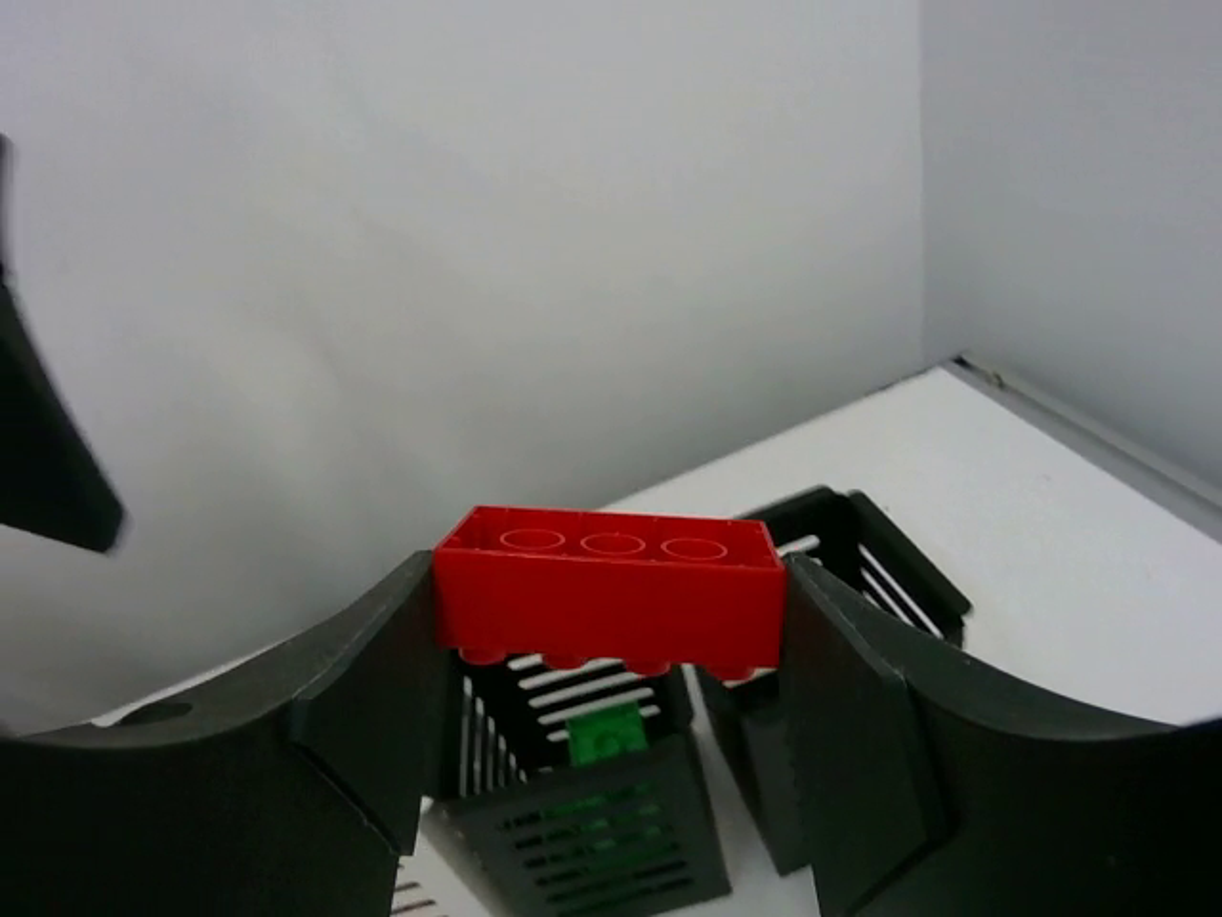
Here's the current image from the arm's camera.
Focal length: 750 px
**Work out how long the red brick @ <611, 581> is. (in millimeters) Reply in plain English.**
The maximum extent of the red brick @ <611, 581> is roughly 62 mm.

**The green brick @ <608, 738> — depth in millimeters? Reply in plain English.**
Seen from the camera, the green brick @ <608, 738> lies at a depth of 306 mm.

**What's the distance from my viewpoint to the red brick @ <611, 581> in millimeters? Reply in plain English.**
The range from the camera to the red brick @ <611, 581> is 132 mm.

